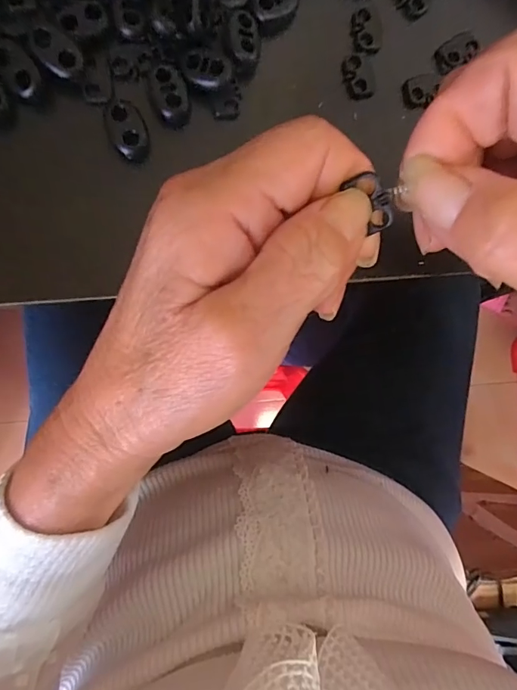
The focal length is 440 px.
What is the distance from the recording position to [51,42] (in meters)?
0.164

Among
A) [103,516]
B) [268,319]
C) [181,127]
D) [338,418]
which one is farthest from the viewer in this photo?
[338,418]

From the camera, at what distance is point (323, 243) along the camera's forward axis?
0.372 ft

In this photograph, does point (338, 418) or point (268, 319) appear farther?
point (338, 418)

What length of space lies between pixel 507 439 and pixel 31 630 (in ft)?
3.676

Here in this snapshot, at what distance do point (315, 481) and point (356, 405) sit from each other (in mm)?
177

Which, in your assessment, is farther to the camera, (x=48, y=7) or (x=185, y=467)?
(x=185, y=467)

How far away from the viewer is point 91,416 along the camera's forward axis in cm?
13.7

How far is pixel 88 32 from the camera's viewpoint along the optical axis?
0.560ft

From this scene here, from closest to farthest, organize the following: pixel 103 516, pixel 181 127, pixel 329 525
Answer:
pixel 103 516
pixel 181 127
pixel 329 525

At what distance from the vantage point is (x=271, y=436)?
347 mm

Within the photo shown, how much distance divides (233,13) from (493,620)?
0.597 m

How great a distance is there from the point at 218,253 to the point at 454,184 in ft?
0.216

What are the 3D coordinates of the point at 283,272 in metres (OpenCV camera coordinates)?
(0.006, -0.018, 0.110)

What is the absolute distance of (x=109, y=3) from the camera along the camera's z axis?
17.0 centimetres

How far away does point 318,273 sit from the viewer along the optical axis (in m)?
0.112

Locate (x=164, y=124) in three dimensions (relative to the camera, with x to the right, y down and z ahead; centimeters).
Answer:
(-3.9, -9.0, 18.0)

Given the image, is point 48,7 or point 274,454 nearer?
point 48,7

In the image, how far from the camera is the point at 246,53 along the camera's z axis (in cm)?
17.7

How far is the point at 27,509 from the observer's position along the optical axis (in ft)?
0.472

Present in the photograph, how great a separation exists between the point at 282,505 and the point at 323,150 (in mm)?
213

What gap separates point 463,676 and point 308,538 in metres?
0.093

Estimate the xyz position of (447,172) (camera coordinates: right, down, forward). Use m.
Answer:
(0.051, -0.047, 0.119)
